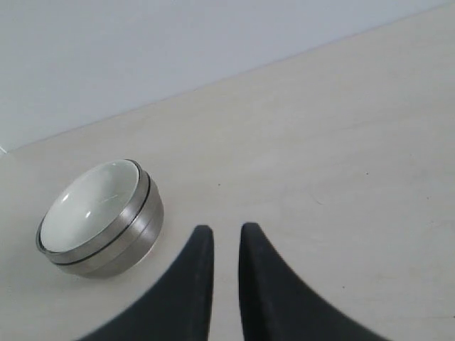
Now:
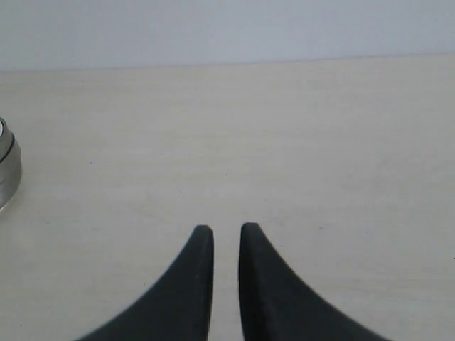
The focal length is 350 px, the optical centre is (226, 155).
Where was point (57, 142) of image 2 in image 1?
[187, 170]
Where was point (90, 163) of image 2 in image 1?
[220, 186]
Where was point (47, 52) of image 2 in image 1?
[161, 84]
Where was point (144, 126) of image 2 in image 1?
[263, 136]
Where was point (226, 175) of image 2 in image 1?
[368, 175]
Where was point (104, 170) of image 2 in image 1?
[234, 192]
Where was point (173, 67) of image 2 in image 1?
[278, 63]
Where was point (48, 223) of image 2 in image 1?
hidden
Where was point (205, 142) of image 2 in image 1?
[332, 140]
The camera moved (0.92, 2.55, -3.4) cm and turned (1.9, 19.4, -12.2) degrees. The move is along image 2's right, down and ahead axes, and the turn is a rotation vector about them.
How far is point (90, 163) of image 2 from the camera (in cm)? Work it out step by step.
In image 1: (220, 186)
Lens distortion: small
Corrected for the turn = (220, 186) rotated by (-1.9, -19.4, 12.2) degrees = (88, 185)
Disparity in y = 185 - 163 = 22 px
Pixels from centre = 185 - 155 = 30 px
Depth = (focal length * move down - pixels from centre * move ahead) / disparity = (350 * 2.55 - 30 * (-3.4)) / 22 = (892.5 - (-102)) / 22 = 994.5 / 22 = 45.2 cm
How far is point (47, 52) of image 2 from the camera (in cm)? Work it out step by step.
In image 1: (161, 84)
Lens distortion: small
Corrected for the turn = (161, 84) rotated by (-1.9, -19.4, 12.2) degrees = (45, 61)
Disparity in y = 61 - 52 = 9 px, too small to triangulate
Depth by eye ≈ 69.0 cm
